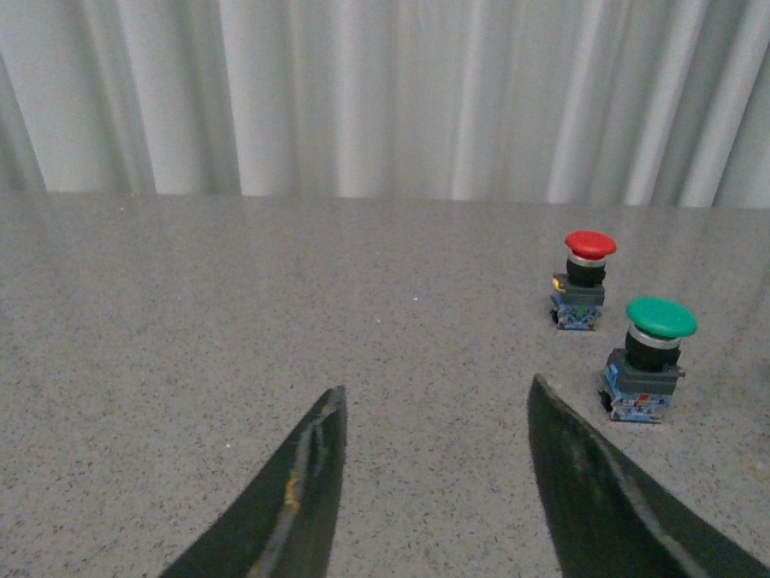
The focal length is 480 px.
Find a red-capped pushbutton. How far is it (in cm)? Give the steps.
Position in the image: (592, 246)
Edge pixels: (565, 241), (615, 249)
Span in the image = sqrt((615 - 565)^2 + (249 - 241)^2) = 51 px
True span: about 3.6 cm
Distance from the camera = focal length * true span / span in the image = 480 * 3.6 / 51 = 33.9 cm
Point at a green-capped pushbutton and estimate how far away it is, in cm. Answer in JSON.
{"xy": [662, 318], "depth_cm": 27.6}
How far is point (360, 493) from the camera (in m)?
0.257
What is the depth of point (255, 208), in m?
0.648
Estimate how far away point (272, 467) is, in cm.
7.3
